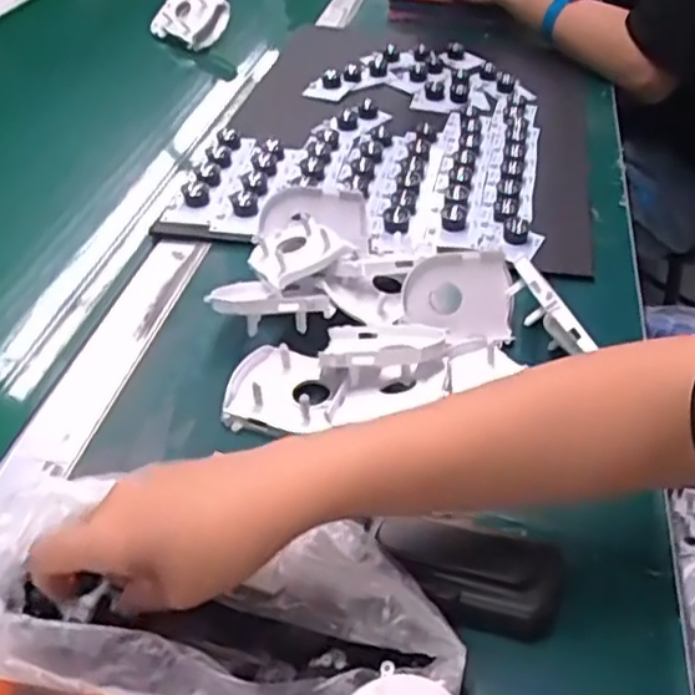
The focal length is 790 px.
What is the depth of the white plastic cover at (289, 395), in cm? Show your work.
Edges: (225, 387), (338, 387)
True size ≈ 7.3 cm
Apparent size = 338 - 225 = 113 px
Distance from the camera = focal length · true size / apparent size = 790 · 7.3 / 113 = 51.0 cm
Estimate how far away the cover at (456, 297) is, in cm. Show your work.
Edges: (401, 298), (511, 298)
True size ≈ 7.9 cm
Apparent size = 511 - 401 = 110 px
Distance from the camera = focal length · true size / apparent size = 790 · 7.9 / 110 = 56.7 cm
